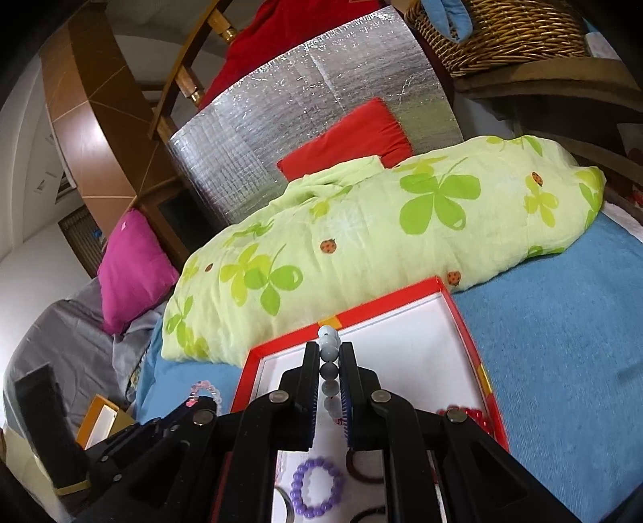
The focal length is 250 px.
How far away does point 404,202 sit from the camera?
0.25m

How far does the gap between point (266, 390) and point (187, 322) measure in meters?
0.19

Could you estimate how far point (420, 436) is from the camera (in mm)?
55

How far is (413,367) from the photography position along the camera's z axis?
213 mm

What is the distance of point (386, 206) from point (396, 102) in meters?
0.62

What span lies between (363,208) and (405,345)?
15.9 centimetres

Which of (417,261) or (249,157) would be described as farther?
(249,157)

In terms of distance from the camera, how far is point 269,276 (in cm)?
31.1

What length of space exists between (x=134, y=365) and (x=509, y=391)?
809 millimetres

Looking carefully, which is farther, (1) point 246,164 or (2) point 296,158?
(1) point 246,164

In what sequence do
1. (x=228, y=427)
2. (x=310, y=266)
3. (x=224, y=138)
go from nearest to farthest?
(x=228, y=427), (x=310, y=266), (x=224, y=138)

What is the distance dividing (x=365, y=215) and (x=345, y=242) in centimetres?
4.0

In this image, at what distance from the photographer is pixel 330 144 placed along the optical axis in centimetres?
68.1

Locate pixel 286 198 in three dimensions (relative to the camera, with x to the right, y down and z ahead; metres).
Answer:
(-0.108, -0.232, 0.637)

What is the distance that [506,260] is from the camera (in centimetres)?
21.6

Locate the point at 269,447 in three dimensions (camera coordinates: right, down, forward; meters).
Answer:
(-0.015, 0.043, 0.053)

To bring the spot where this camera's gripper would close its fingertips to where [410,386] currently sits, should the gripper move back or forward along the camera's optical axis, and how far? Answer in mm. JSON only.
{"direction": "forward", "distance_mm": 71}

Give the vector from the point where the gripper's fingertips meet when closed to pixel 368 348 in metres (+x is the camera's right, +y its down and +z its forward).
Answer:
(0.045, 0.034, 0.131)

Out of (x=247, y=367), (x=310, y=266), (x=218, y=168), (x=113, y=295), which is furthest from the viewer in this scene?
(x=218, y=168)

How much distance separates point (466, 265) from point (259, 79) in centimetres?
83.9

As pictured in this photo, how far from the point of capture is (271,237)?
1.138 feet

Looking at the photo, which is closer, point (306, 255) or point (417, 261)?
point (417, 261)

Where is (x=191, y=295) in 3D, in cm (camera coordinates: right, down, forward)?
(-24.1, 2.1, 39.6)

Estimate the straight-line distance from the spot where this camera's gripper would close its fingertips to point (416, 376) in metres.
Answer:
0.12

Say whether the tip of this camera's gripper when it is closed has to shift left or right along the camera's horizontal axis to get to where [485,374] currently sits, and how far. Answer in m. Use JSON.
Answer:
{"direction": "right", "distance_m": 0.116}

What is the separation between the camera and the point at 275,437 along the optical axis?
0.06m

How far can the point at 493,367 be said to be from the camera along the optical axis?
17.4 cm
